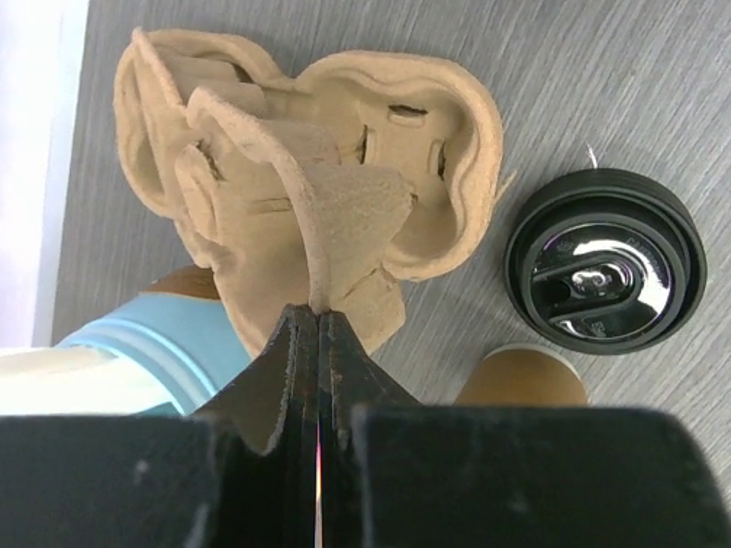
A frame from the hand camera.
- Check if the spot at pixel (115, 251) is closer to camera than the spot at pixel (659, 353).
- no
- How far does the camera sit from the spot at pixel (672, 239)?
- 0.253 meters
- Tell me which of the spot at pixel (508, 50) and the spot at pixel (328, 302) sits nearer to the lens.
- the spot at pixel (328, 302)
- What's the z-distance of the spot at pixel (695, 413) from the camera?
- 0.321 meters
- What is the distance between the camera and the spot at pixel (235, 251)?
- 0.209 meters
